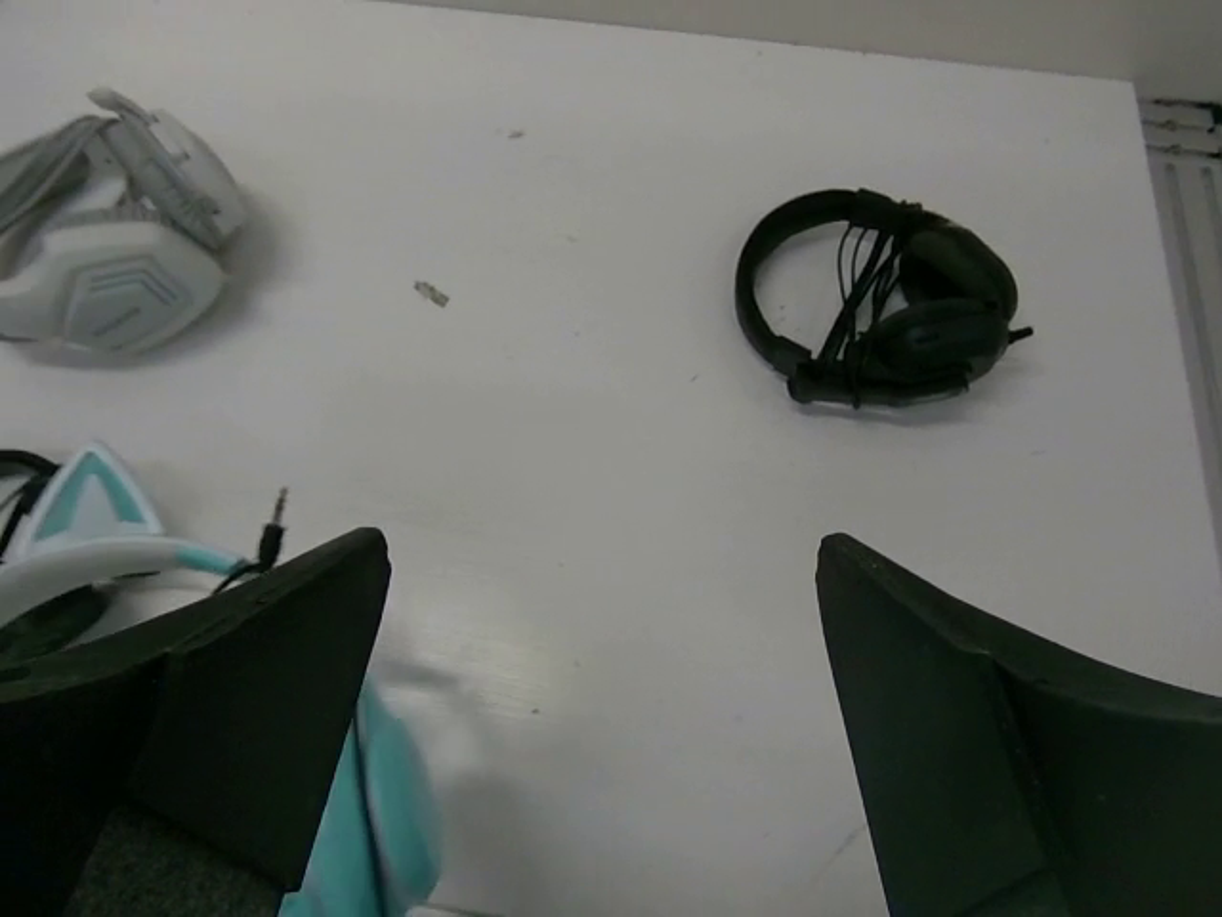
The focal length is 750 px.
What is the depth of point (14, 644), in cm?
40.2
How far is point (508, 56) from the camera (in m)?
0.657
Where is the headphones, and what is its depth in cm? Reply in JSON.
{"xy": [923, 352], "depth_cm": 47.0}
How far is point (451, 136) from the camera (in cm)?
61.9
